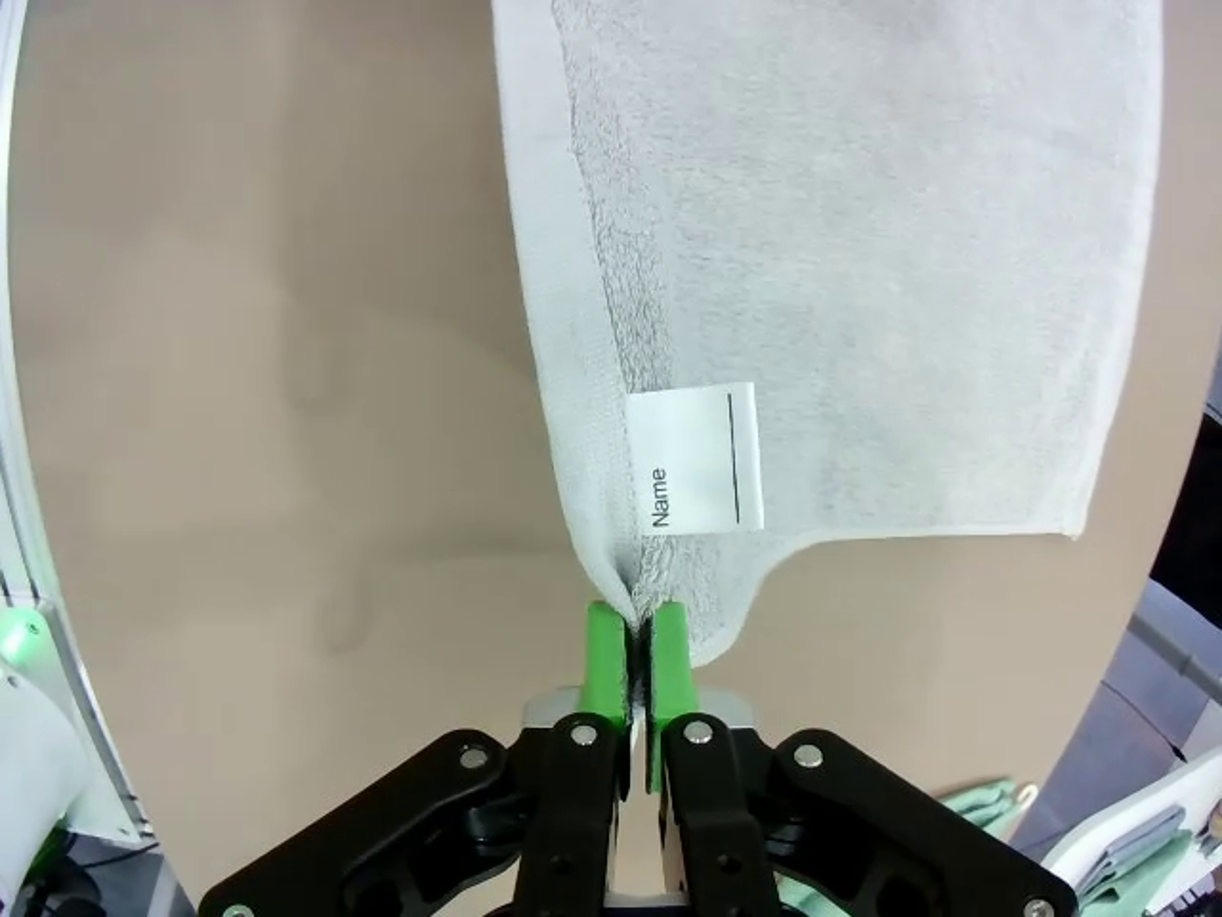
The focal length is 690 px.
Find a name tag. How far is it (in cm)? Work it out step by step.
Pixel: (694, 455)
Edge pixels: (632, 467), (759, 455)
Size in the image = √((759 - 632)² + (467 - 455)²) = 128 px
Actual size ≈ 2.5 cm
Depth = focal length × actual size / size in the image = 690 × 2.5 / 128 = 13.5 cm
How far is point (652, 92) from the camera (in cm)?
19.8
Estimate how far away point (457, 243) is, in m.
0.207
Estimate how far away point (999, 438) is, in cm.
27.9
